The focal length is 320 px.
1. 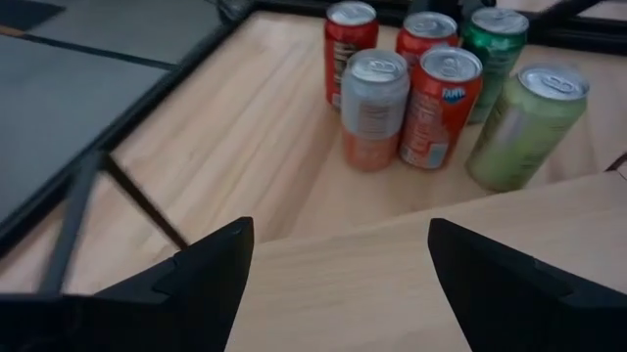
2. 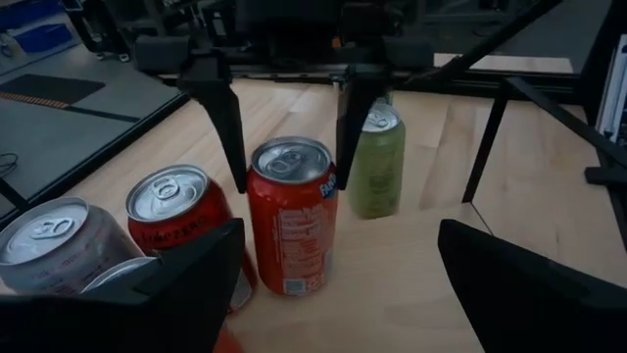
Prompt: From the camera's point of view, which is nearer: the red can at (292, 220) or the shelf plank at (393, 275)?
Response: the red can

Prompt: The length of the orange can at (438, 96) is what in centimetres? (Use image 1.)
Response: 12.9 cm

